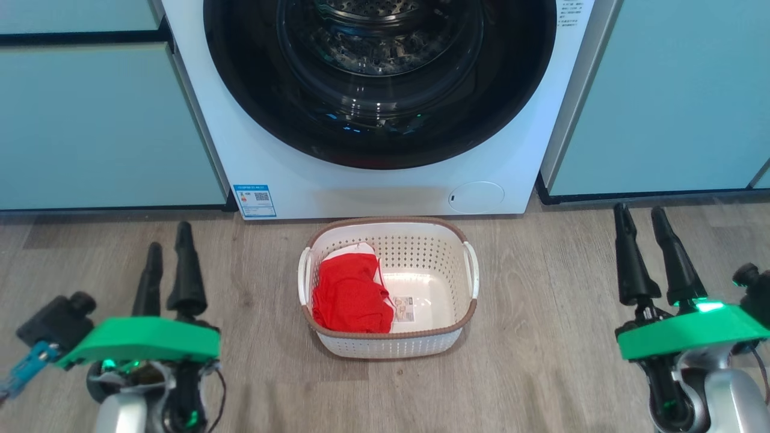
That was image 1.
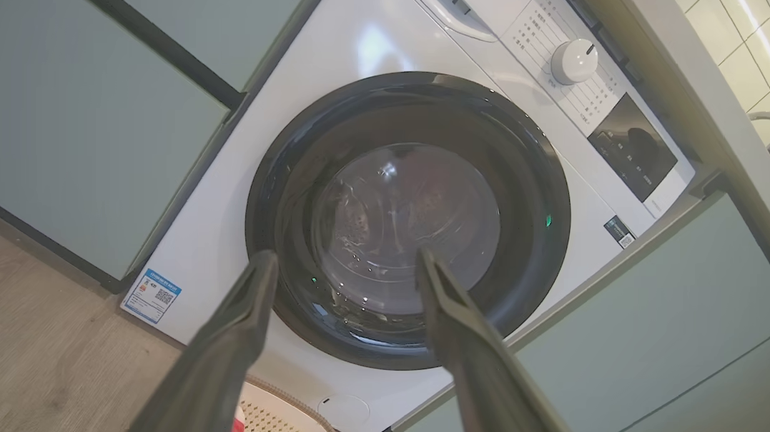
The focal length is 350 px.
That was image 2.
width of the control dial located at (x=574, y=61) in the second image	6.4 cm
